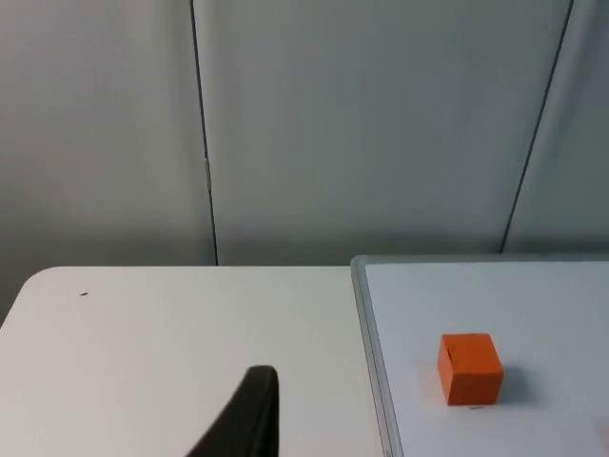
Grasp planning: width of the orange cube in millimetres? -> 65
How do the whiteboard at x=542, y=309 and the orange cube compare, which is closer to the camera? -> orange cube
